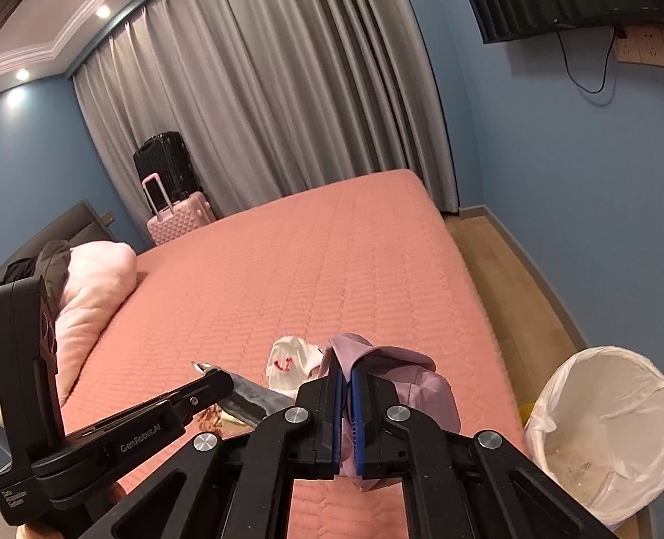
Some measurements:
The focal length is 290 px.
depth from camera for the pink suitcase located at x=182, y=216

approximately 167.5 cm

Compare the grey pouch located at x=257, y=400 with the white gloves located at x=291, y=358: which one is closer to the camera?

the grey pouch

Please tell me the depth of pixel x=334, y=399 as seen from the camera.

approximately 8.9 cm

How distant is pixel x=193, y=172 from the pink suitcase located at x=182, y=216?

approximately 33.4 cm

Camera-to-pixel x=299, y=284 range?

approximately 67.2 cm

